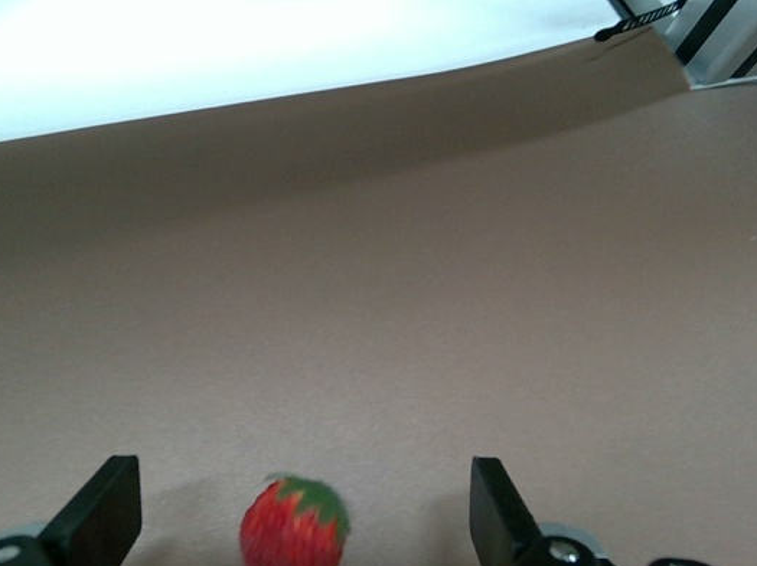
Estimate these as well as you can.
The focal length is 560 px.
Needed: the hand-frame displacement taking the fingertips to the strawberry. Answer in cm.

Left 0.3 centimetres, then down 1.6 centimetres, then back 0.2 centimetres.

